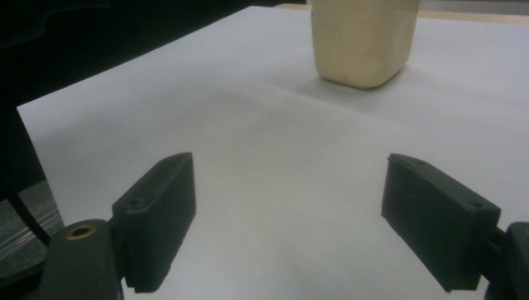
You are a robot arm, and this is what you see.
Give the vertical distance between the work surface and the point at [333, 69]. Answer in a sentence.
Its height is 2.0cm.
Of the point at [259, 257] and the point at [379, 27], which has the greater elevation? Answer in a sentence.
The point at [379, 27] is higher.
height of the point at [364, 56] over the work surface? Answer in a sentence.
It's 3.9cm up.
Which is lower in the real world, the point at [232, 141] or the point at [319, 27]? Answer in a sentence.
The point at [232, 141] is lower.
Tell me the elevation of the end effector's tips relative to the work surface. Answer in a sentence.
The tips are 7.6cm up.
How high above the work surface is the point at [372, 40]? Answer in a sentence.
Its height is 5.5cm.
